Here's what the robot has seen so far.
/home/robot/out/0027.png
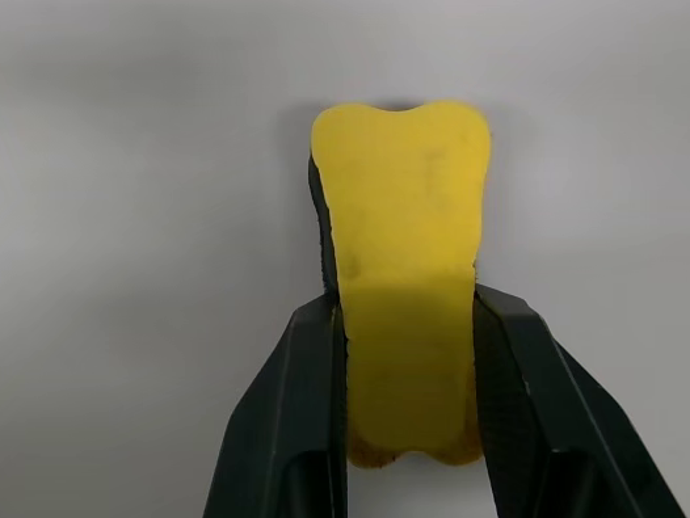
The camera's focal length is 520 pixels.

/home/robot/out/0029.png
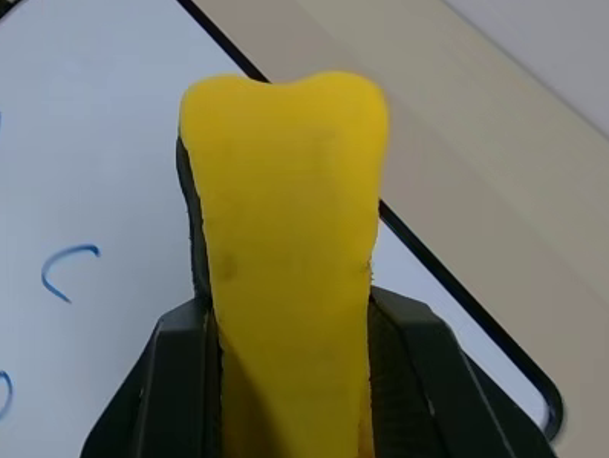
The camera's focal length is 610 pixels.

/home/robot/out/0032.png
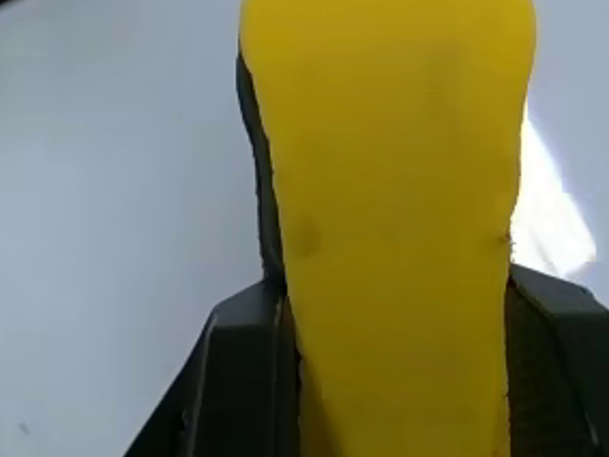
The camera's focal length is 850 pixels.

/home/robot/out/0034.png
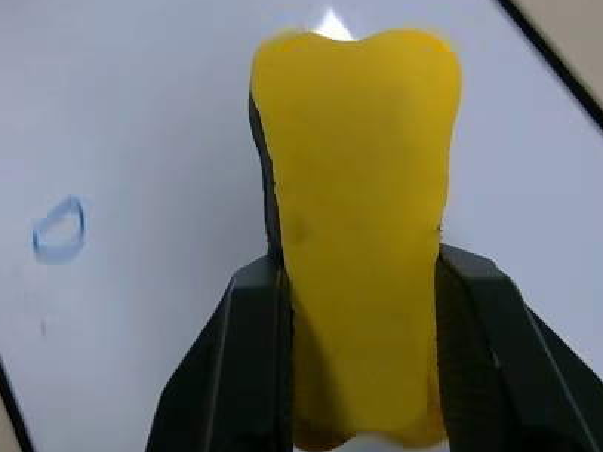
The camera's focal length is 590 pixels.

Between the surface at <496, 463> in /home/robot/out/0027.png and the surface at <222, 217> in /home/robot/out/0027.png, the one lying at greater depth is the surface at <222, 217> in /home/robot/out/0027.png.
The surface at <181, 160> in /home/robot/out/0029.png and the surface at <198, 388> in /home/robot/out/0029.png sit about 0.040 meters from each other.
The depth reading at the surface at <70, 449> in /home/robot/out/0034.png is 0.185 meters.
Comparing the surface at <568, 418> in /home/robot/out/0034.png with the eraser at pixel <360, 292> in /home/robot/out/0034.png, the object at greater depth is the eraser at pixel <360, 292> in /home/robot/out/0034.png.
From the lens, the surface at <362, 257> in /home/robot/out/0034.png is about 0.091 meters away.
